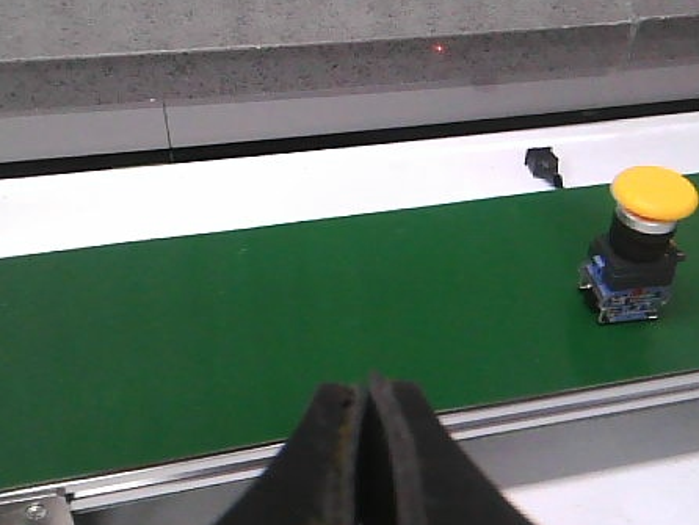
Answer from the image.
4 in wide hole, the yellow button at (654, 193) pass or not -> Yes
What's the z-distance of the yellow button at (654, 193) from the camera? Roughly is fine. -> 14 in
